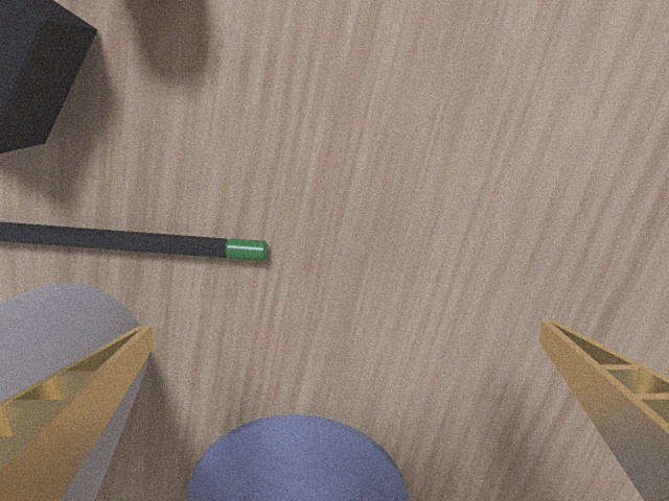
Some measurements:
the pencil near column 134, row 241 distance to camera: 16.7 centimeters.
less depth (the spot at column 235, row 10 vs the spot at column 536, row 294): The spot at column 235, row 10.
lens-to-cup near column 58, row 340 distance: 14.2 centimeters.
distance camera to the spot at column 90, row 317: 16.1 centimeters.
camera-to-spot at column 509, row 419 distance: 19.7 centimeters.
